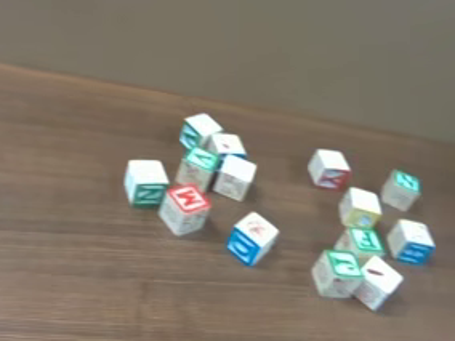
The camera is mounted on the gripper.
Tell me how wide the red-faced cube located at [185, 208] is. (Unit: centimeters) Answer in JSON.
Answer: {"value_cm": 4}
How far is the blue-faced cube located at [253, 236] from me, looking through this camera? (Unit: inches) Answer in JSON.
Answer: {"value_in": 17}
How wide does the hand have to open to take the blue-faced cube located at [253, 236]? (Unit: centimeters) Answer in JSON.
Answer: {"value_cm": 3}
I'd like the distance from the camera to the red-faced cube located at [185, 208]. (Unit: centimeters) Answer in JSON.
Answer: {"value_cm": 44}
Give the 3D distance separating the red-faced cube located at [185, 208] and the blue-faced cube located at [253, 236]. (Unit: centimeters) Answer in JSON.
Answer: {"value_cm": 6}
